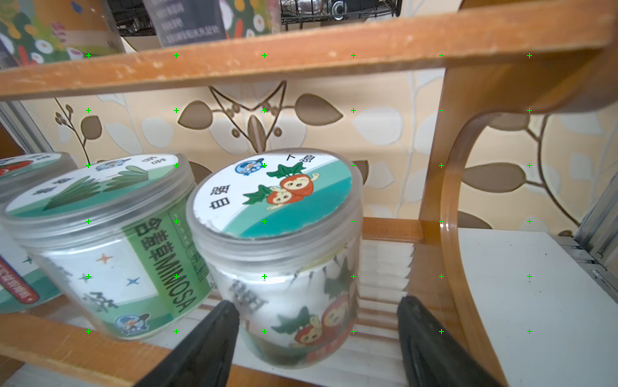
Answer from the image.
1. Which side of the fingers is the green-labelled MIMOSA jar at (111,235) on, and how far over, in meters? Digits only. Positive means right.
-0.099
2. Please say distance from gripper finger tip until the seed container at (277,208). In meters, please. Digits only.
0.046
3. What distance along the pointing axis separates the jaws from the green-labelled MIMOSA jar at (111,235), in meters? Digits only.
0.021
